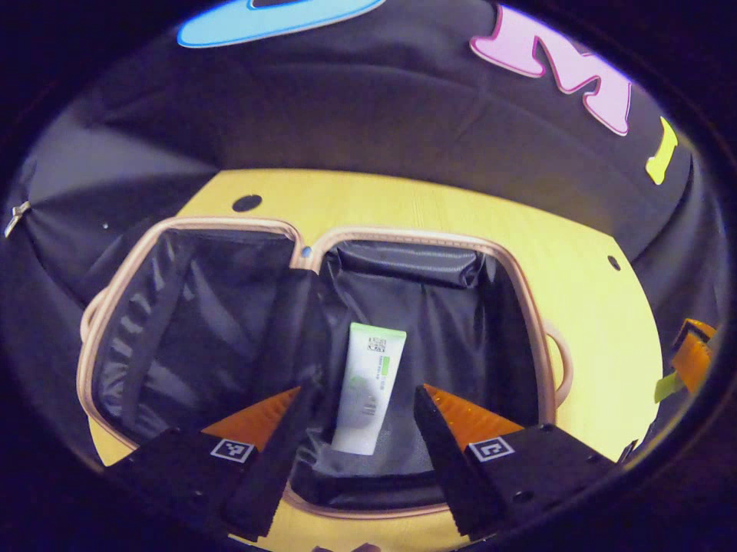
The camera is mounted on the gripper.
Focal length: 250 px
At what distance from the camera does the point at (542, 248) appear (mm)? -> 389 mm
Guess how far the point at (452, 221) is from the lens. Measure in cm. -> 39.6 cm
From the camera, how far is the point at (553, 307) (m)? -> 0.313 m
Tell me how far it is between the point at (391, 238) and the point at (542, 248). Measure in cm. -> 34.3 cm
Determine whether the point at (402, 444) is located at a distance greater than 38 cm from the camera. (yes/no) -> No
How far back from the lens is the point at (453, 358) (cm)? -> 23.2 cm
